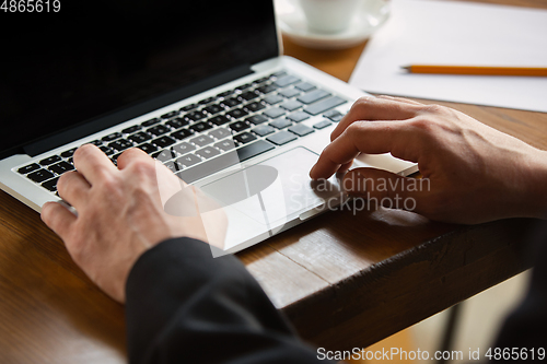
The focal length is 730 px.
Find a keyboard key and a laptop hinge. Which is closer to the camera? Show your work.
Keyboard key: at (223, 161), depth: about 55.3 cm
Laptop hinge: at (132, 110), depth: about 61.3 cm
Compare the depths: 55.3 < 61.3
Closer: keyboard key
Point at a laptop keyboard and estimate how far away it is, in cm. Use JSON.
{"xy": [214, 130], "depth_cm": 59.0}
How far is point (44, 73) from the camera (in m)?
0.573
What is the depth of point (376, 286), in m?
0.482
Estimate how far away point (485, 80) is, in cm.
69.0
